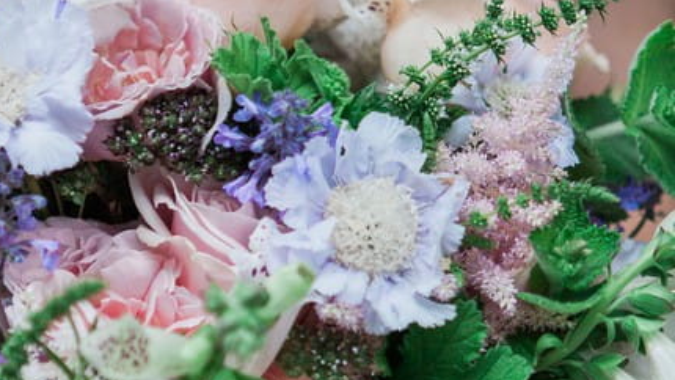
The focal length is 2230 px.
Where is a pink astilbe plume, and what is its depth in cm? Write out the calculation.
Location: (512, 186)
Opposite edges: (493, 333), (575, 29)
Apparent size = √((575 − 493)² + (333 − 29)²) = 315 px
Real size ≈ 10.9 cm
Depth = focal length × real size ÷ apparent size = 2230 × 10.9 ÷ 315 = 77.2 cm
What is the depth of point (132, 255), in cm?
74.8
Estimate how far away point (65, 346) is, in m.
0.71
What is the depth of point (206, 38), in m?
0.79
